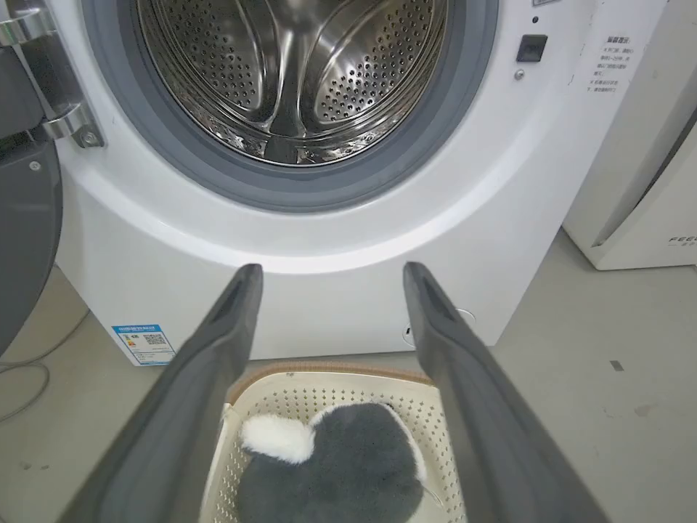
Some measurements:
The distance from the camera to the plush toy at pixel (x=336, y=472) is 39 centimetres.
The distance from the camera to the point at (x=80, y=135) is 32 centimetres.
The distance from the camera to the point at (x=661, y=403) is 57 centimetres.
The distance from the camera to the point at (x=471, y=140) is 36 centimetres.
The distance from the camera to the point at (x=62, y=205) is 33 centimetres.
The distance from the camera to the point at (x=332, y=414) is 45 centimetres.
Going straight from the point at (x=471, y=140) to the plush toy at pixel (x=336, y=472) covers 38 centimetres.
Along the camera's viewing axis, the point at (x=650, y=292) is 74 centimetres out.
